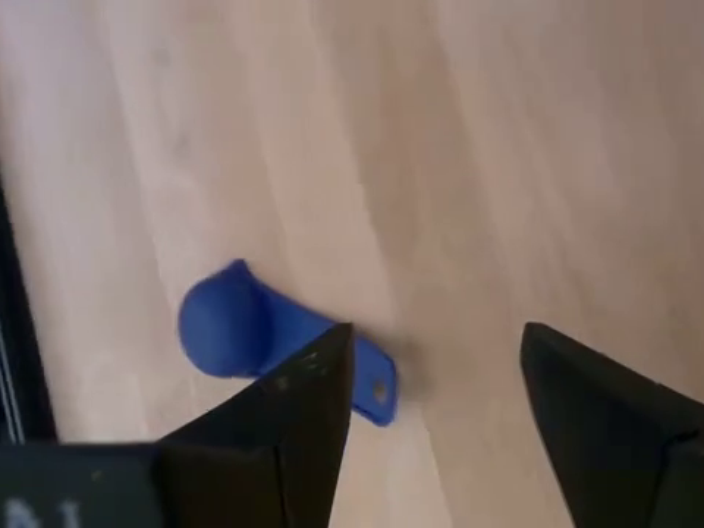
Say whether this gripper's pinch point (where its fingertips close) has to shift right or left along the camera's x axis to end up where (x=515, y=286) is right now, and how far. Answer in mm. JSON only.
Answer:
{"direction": "right", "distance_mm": 34}

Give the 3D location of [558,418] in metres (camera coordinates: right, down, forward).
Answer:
(0.039, 0.029, 0.086)

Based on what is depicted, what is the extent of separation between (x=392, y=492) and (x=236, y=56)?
0.203 m

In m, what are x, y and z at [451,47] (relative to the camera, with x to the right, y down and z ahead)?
(0.035, -0.075, 0.162)

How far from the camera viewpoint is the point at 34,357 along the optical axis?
14.23 inches

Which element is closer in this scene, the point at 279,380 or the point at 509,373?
the point at 279,380

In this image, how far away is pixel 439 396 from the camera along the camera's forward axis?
0.577ft

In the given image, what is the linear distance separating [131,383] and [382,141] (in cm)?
21.9

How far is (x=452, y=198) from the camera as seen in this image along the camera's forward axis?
0.548ft

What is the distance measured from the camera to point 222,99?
23.1 cm

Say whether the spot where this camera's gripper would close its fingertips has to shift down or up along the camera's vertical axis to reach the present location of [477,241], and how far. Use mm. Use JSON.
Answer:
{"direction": "up", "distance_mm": 28}

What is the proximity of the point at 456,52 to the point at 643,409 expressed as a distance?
0.449ft

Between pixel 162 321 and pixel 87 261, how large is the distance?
80mm

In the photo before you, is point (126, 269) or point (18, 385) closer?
point (126, 269)

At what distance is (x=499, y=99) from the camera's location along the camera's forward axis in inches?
6.07

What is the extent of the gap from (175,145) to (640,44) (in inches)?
8.43

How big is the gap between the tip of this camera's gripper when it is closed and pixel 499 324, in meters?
0.060

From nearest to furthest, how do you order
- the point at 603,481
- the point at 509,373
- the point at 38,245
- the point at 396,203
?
the point at 603,481 → the point at 509,373 → the point at 396,203 → the point at 38,245

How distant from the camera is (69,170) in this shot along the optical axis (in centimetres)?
31.8

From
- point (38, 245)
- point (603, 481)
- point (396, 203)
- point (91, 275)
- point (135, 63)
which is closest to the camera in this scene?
point (603, 481)

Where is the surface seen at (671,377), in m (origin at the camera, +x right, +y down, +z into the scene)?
(0.094, 0.034, 0.130)

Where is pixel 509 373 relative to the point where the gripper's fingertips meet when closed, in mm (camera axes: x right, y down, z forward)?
(33, 18, 51)

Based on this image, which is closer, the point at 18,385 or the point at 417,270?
the point at 417,270

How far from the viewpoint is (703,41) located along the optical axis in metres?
0.120

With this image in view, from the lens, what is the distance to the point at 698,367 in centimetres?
12.6

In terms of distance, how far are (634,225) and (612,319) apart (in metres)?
0.029

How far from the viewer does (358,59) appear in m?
0.185
